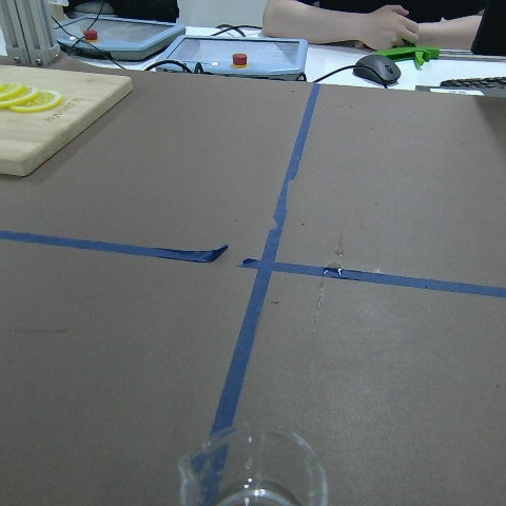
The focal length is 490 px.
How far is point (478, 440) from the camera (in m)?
0.247
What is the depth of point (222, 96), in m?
0.619
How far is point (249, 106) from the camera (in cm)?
59.6
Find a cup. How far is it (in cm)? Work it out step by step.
Pixel: (249, 464)
Edge pixels: (178, 464), (319, 464)
Apparent size = 319 - 178 = 141 px
Real size ~ 6.8 cm
Distance from the camera = focal length * real size / apparent size = 490 * 6.8 / 141 = 23.6 cm
